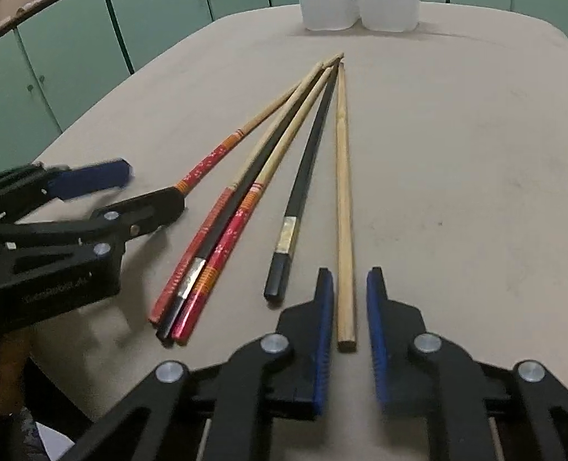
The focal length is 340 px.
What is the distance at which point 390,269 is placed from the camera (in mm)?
134

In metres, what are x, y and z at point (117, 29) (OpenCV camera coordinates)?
(-0.801, -0.856, 1.200)

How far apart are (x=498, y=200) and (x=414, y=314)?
0.301 feet

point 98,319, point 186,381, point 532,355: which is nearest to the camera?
point 186,381

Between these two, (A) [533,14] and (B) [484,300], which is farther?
(A) [533,14]

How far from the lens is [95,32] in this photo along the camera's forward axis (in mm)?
1134

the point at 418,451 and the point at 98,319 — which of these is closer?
the point at 418,451

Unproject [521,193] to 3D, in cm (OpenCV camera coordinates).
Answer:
(11.8, -1.7, 13.9)

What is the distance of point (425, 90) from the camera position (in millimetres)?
219

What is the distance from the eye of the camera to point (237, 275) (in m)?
0.150

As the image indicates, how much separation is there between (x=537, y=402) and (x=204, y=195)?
0.597 feet

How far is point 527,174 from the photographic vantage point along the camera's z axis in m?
0.145

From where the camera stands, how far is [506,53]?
24.4 centimetres

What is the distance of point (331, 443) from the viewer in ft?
0.315

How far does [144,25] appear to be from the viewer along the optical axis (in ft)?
4.186

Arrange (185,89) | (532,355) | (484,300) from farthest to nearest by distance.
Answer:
(185,89)
(484,300)
(532,355)

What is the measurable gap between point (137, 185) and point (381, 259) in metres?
0.168

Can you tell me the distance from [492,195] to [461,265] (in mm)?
47

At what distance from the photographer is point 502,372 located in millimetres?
63

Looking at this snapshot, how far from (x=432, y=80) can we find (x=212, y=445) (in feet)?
0.877

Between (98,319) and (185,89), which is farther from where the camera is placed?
(185,89)

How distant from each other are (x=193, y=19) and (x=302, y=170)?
5.444ft

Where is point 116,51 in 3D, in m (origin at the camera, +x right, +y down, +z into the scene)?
(-0.808, -0.769, 1.253)
